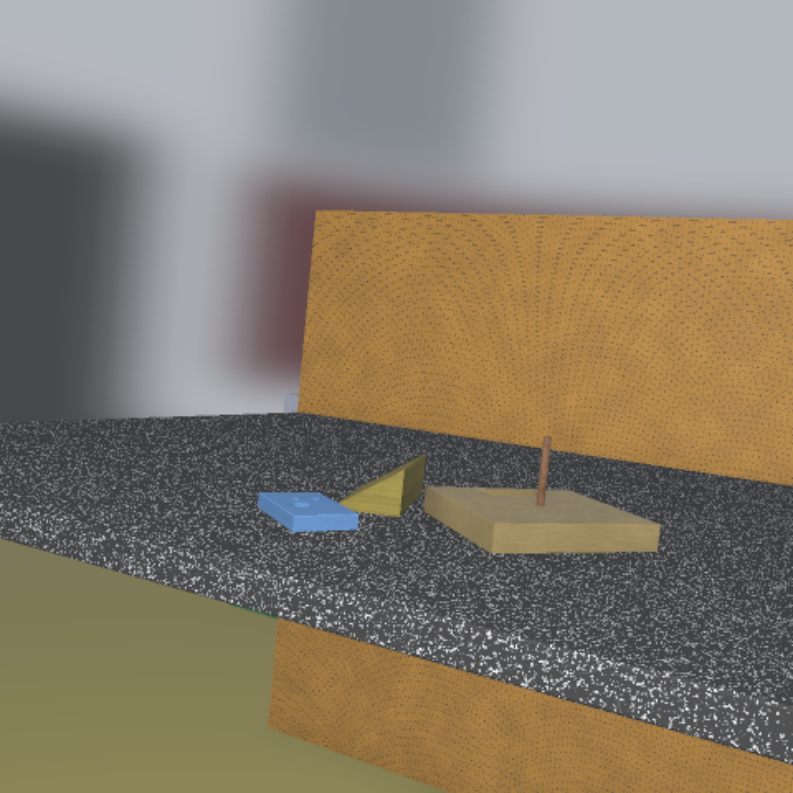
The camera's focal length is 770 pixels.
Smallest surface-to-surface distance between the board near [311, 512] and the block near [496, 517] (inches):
3.7 in
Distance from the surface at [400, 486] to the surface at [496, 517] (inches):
4.9 in
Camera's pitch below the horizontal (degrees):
3°
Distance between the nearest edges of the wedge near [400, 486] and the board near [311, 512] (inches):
0.3 in
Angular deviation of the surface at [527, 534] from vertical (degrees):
0°
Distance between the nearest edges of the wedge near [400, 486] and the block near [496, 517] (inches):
0.7 in
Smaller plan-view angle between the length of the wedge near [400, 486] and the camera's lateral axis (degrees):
79°
